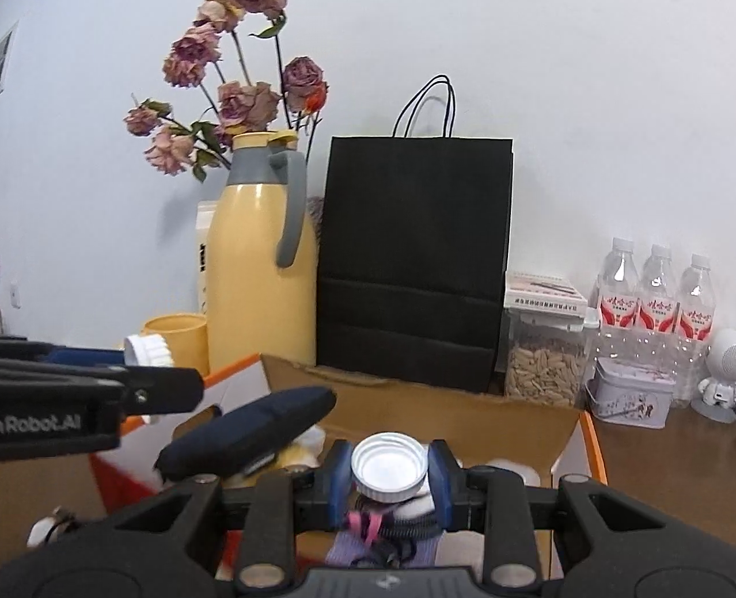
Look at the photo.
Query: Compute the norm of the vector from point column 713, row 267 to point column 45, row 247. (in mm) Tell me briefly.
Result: The straight-line distance between point column 713, row 267 and point column 45, row 247 is 1640 mm.
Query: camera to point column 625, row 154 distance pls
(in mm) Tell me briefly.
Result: Along the camera's viewing axis, point column 625, row 154 is 522 mm out.
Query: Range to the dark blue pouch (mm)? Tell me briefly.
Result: The camera is separated from the dark blue pouch by 250 mm.
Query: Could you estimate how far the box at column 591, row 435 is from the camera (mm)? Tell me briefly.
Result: The distance between the lens and the box at column 591, row 435 is 284 mm.
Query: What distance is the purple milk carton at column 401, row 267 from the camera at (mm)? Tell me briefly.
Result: There isn't a purple milk carton in this view.
